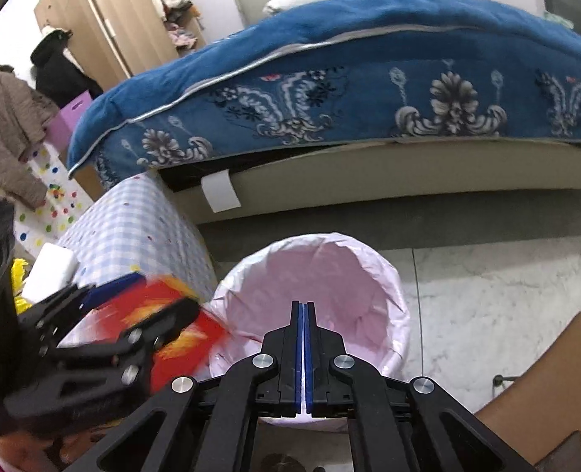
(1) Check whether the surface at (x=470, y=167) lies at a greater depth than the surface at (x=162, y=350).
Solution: yes
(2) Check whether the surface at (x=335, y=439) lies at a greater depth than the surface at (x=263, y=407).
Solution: yes
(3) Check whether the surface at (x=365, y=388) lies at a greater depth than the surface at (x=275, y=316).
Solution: no
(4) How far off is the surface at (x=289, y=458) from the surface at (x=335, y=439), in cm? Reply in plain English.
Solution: Looks like 10.7 centimeters.
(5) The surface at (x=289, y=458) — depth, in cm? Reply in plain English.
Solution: Roughly 38.0 centimeters.
